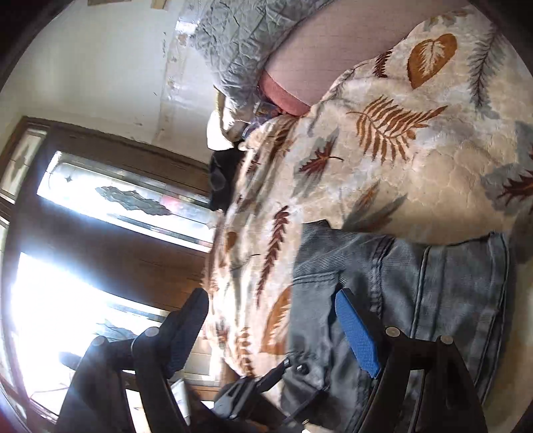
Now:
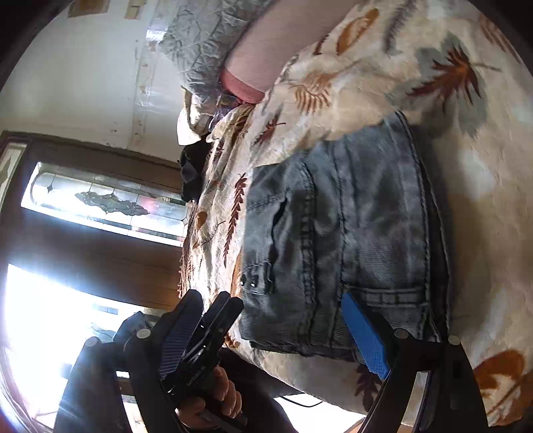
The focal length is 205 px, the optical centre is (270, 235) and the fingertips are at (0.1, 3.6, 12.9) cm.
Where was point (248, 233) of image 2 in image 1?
[295, 314]
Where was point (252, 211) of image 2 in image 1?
[301, 287]
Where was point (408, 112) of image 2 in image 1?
[502, 215]
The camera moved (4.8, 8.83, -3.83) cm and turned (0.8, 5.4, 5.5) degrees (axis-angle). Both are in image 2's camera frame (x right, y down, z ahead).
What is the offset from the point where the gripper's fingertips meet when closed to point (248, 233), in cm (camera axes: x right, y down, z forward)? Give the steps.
In image 1: (295, 314)
Lens distortion: small
With the camera's turn undone = (295, 314) rotated by (-0.8, -5.4, -5.5) degrees = (283, 315)
Parallax in y = 315 - 233 = 82 px
Pixels from centre = 315 - 235 = 80 px
Depth = (focal length · move down - pixels from centre · move ahead) / parallax = (205 · 8.83 - 80 · (-3.83)) / 82 = (1810.15 - (-306.4)) / 82 = 2116.55 / 82 = 25.8 cm
Right of the camera = (x - centre x) · depth / focal length = (248 - 270) · 25.8 / 205 = -2.8 cm
Down from the camera = (y - centre y) · depth / focal length = (233 - 235) · 25.8 / 205 = -0.3 cm
Offset = (right, down, depth) - fingertips = (-2.8, -0.3, 25.8) - (0.1, 3.6, 12.9) = (-2.9, -3.9, 12.9) cm
Between the fingers? no
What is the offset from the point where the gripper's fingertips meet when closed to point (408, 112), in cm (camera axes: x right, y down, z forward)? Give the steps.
In image 1: (502, 215)
Lens distortion: too large to triangulate
Depth ≈ 14.1 cm
Right of the camera ≈ 13.7 cm
Down from the camera ≈ -12.2 cm
Offset = (right, down, depth) - fingertips = (13.7, -12.2, 14.1) - (0.1, 3.6, 12.9) = (13.6, -15.8, 1.2) cm
Between the fingers? no
